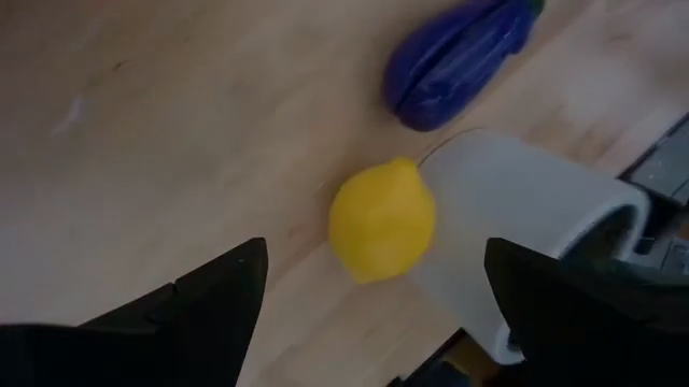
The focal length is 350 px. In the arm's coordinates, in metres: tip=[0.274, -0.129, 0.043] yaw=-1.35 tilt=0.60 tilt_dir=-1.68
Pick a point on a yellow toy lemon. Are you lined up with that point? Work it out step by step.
Yellow toy lemon: pixel (381, 226)
Spot straight below the gripper: (301, 187)
Error right in the image ≈ 0.017 m
Error up in the image ≈ -0.006 m
Image right, in the arm's axes = (cos(yaw), sin(yaw)) = (cos(-1.35), sin(-1.35)) = (0.219, -0.976)
Image up, in the arm's axes = (-sin(yaw), cos(yaw)) = (0.976, 0.219)
Move = error right × image right + error up × image up = 0.017 × (0.219, -0.976) + (-0.006) × (0.976, 0.219) = (-0.002, -0.018) m
Target = tip + move = (0.274, -0.129) + (-0.002, -0.018) = (0.272, -0.147) m
Length of the move = √((-0.002)² + (-0.018)²) = 0.018 m
Lined up (within 0.02 m)? 0.018 < 0.02, so yes
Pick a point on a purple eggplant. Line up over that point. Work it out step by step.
Purple eggplant: pixel (448, 58)
Spot straight below the gripper: (301, 187)
Error right in the image ≈ 0.042 m
Error up in the image ≈ 0.053 m
Image right, in the arm's axes = (cos(yaw), sin(yaw)) = (cos(-1.35), sin(-1.35)) = (0.219, -0.976)
Image up, in the arm's axes = (-sin(yaw), cos(yaw)) = (0.976, 0.219)
Move = error right × image right + error up × image up = 0.042 × (0.219, -0.976) + 0.053 × (0.976, 0.219) = (0.061, -0.029) m
Target = tip + move = (0.274, -0.129) + (0.061, -0.029) = (0.335, -0.158) m
Length of the move = √(0.061² + (-0.029)²) = 0.068 m
Lined up before moving (within 0.02 m)? 0.068 ≥ 0.02, so no
